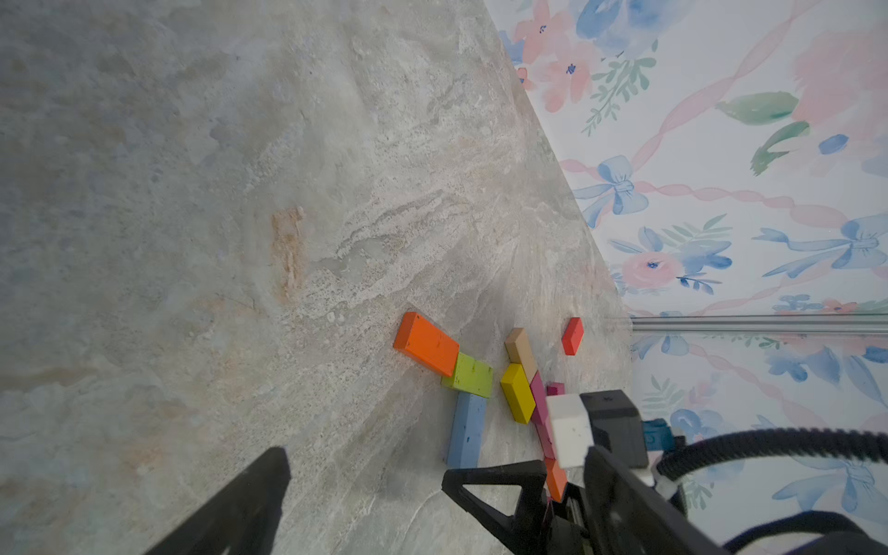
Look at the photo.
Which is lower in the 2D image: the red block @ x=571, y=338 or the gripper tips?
The gripper tips
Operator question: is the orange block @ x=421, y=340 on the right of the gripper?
No
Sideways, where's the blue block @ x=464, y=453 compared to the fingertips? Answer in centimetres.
2.3 centimetres to the right
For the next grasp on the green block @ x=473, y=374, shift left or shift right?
Right
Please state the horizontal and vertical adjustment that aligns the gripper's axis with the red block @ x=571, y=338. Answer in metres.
0.207 metres to the right; 0.200 metres down
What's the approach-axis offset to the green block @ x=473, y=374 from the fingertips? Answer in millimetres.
156 millimetres
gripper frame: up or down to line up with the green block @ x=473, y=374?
Down
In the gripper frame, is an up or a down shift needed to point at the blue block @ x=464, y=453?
Down
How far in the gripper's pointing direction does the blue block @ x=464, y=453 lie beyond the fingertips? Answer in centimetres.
11.5 centimetres
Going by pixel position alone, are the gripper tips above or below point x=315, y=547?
Above
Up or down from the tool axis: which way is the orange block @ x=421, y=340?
Down
